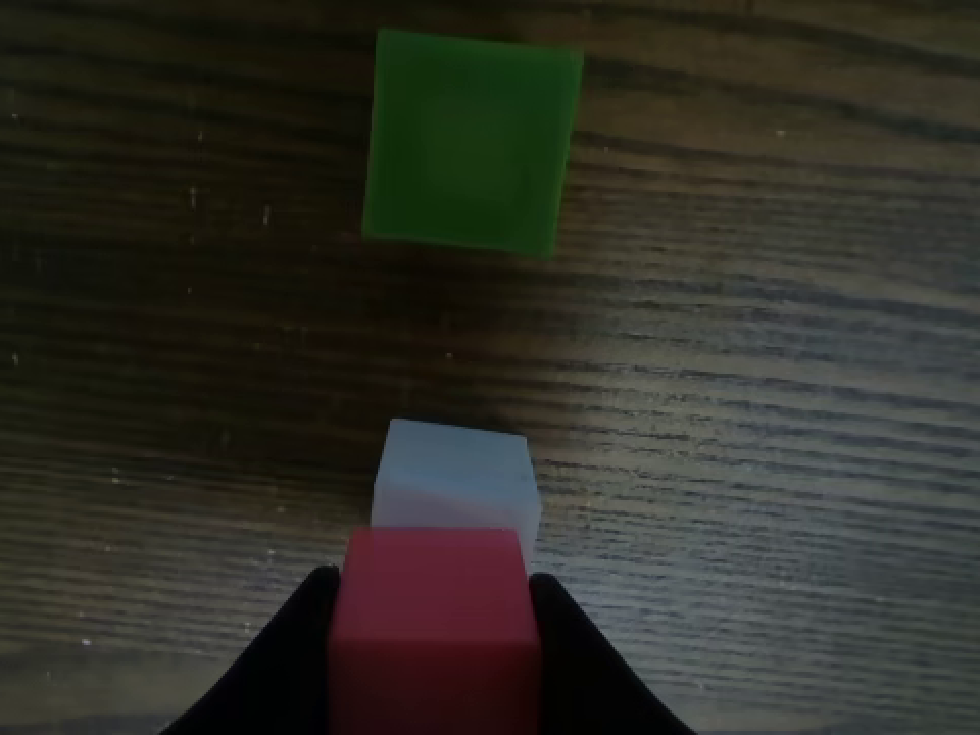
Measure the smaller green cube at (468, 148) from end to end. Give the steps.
True span ≈ 2.5 cm
Edges: (457, 243), (481, 42)
Span in pixels = √((481 - 457)² + (243 - 42)²) = 202 px
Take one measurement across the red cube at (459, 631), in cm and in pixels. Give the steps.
True span ≈ 2.5 cm
Edges: (331, 631), (535, 631)
Span in pixels = 535 - 331 = 204 px
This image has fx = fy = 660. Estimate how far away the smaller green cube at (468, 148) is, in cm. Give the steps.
Depth = focal length × true span / span in pixels = 660 × 2.5 / 202 = 8.2 cm
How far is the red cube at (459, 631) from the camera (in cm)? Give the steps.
Depth = focal length × true span / span in pixels = 660 × 2.5 / 204 = 8.1 cm
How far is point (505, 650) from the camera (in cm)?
7.9
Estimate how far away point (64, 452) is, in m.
0.129
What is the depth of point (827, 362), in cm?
11.7
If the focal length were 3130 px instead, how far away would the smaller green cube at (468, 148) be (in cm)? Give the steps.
Depth = focal length × true span / span in pixels = 3130 × 2.5 / 202 = 38.7 cm
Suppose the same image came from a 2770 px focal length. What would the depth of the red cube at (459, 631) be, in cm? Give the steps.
Depth = focal length × true span / span in pixels = 2770 × 2.5 / 204 = 33.9 cm
